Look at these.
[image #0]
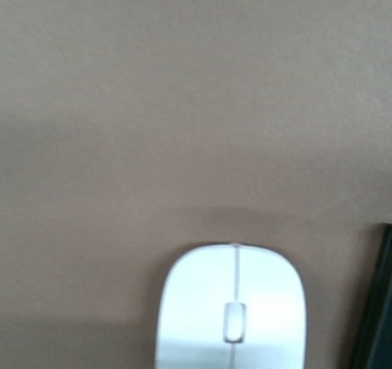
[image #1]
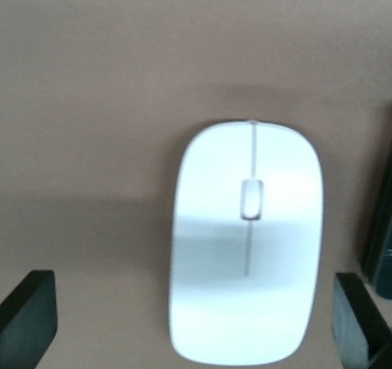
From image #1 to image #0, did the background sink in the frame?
Yes.
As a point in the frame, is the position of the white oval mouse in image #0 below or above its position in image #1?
Below.
